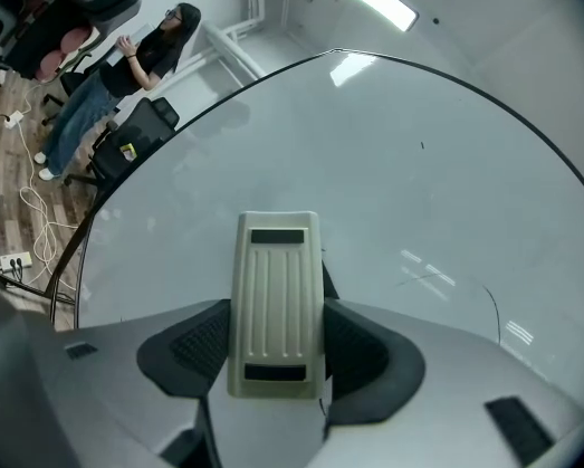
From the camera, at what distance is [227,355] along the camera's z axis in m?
0.08

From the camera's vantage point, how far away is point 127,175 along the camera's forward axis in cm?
30.6

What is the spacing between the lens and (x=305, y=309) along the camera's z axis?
3.56 inches

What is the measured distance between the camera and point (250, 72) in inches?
54.33

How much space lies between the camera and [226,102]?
1.038ft

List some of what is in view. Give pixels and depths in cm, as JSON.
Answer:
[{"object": "eraser", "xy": [275, 304], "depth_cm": 9.1}]

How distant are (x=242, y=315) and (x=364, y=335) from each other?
0.06 metres

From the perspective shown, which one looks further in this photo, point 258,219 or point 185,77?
point 185,77

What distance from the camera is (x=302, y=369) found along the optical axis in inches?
3.15

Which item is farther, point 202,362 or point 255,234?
point 255,234

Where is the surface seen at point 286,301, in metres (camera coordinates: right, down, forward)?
(-0.003, 0.038, 0.092)

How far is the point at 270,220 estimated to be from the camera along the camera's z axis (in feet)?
0.34

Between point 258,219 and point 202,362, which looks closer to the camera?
point 202,362

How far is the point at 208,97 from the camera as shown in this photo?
172.6 centimetres

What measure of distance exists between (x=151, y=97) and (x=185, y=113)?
0.64m

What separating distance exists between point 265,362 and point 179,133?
465 millimetres

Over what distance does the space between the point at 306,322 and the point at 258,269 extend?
0.04 metres

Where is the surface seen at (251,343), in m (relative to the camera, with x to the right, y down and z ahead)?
(-0.021, 0.061, 0.084)
